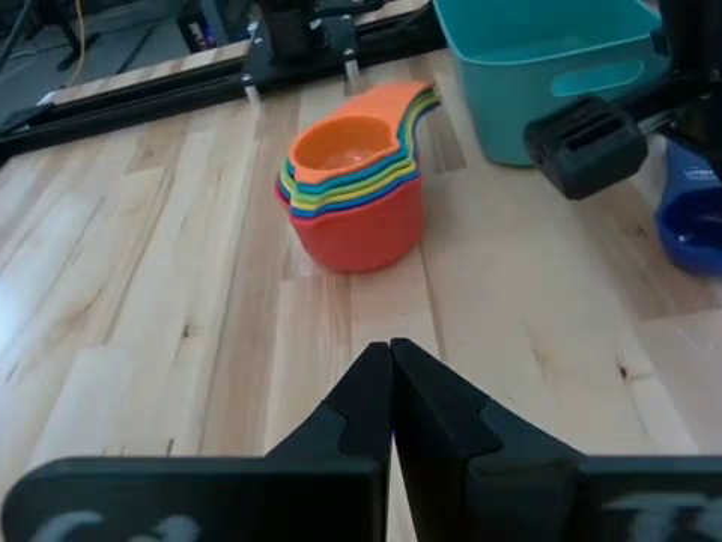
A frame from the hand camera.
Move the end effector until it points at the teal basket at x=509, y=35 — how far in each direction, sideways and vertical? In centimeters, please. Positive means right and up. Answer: (+13.7, +11.0)
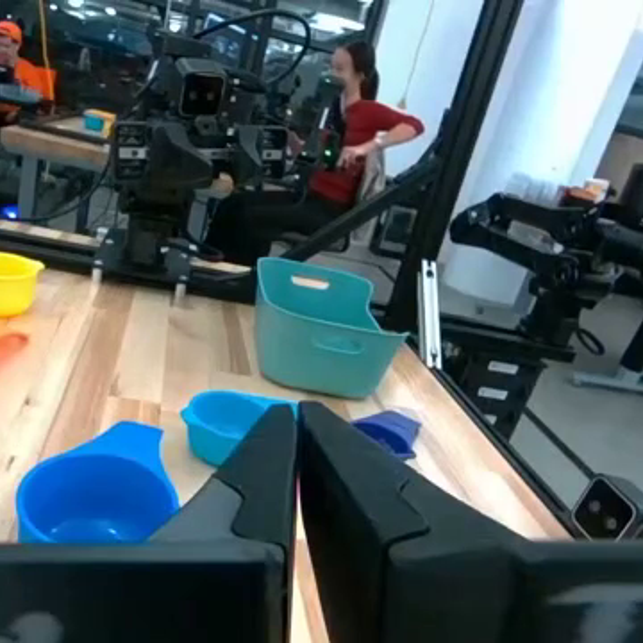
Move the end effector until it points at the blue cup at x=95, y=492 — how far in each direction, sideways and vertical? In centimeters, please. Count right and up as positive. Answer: (-9.3, -14.3)
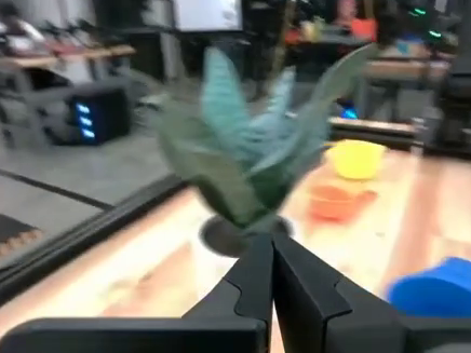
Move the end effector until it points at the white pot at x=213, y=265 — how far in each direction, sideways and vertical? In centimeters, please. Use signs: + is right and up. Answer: (-3.0, -10.4)
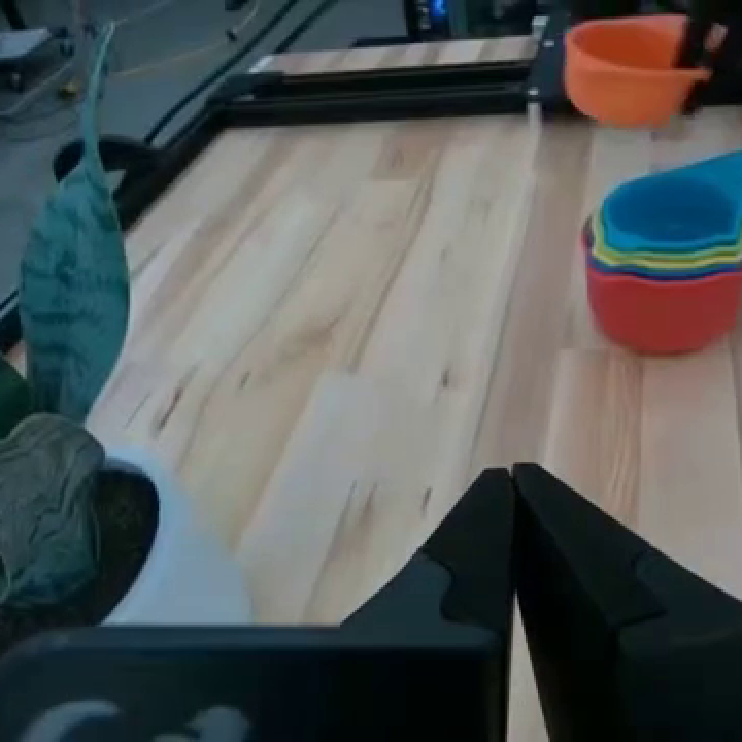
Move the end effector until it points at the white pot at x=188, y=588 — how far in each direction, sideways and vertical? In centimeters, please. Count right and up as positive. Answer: (-9.9, -9.0)
